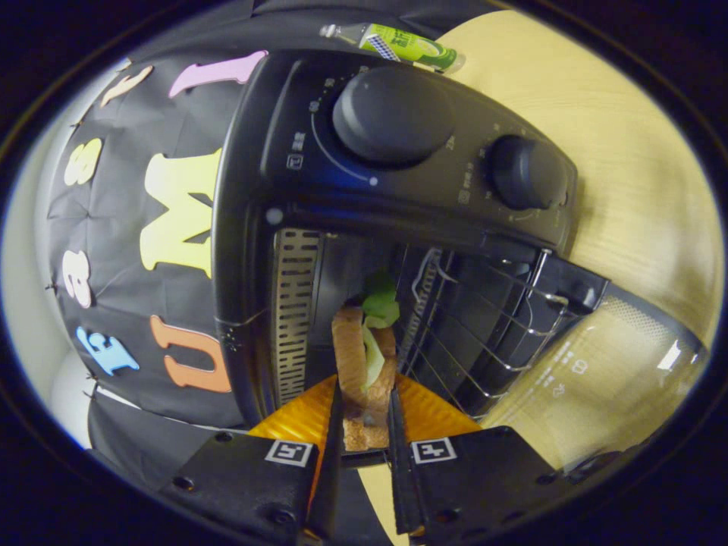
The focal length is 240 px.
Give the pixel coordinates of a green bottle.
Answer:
(404, 44)

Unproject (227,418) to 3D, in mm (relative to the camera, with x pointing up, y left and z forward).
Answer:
(-593, 488, 608)

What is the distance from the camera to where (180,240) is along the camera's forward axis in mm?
488

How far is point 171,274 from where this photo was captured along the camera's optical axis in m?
0.501

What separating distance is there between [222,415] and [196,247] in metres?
0.666

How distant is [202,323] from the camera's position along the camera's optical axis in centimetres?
53.9

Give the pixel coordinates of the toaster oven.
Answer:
(404, 227)

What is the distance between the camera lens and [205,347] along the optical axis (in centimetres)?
55.3

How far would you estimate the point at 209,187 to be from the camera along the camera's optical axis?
0.470m

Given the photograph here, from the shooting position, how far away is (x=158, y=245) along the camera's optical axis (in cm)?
47.8

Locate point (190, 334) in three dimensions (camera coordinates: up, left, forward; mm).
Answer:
(-195, 489, 538)

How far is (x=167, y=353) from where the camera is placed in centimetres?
53.5

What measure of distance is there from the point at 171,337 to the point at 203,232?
15.13 inches

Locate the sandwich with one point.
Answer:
[365, 371]

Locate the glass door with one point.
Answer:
(594, 379)

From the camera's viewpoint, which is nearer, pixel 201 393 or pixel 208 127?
pixel 208 127

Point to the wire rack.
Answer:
(480, 318)

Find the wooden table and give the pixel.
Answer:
(632, 167)

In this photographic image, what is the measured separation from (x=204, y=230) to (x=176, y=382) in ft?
1.995

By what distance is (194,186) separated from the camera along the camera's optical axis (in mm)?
462

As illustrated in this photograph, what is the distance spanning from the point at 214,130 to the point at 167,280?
0.471 metres
